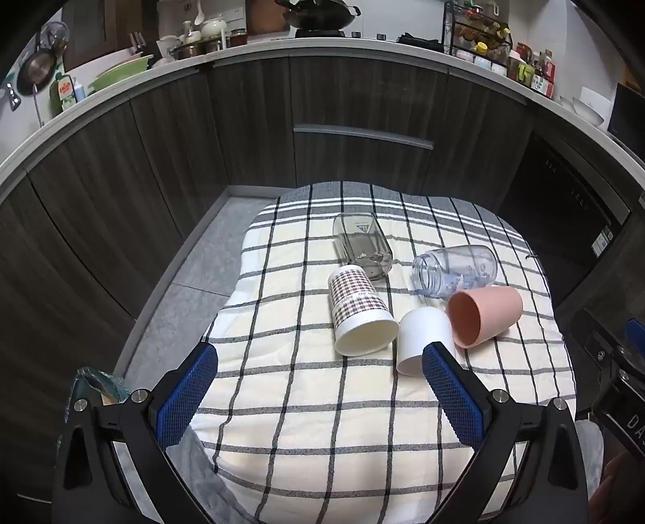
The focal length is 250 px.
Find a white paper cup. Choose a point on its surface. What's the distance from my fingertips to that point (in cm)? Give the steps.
Where the fingertips would meet: at (319, 338), depth ≈ 13.1 cm
White paper cup: at (366, 326), depth ≈ 23.6 cm
Forward = object depth - fingertip depth = 23.6 - 13.1 = 10.5 cm
Right of the fingertips ≈ 4.5 cm
Down from the fingertips ≈ 1.7 cm
Total distance = sqrt(forward^2 + right^2 + down^2) = sqrt(10.5^2 + 4.5^2 + 1.7^2) = 11.5 cm
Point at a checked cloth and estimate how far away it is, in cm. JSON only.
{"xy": [312, 433], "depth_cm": 22.2}
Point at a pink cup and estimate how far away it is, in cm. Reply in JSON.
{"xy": [480, 313], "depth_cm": 23.4}
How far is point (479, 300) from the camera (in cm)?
24.4
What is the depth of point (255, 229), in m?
0.42
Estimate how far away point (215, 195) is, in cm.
110.4
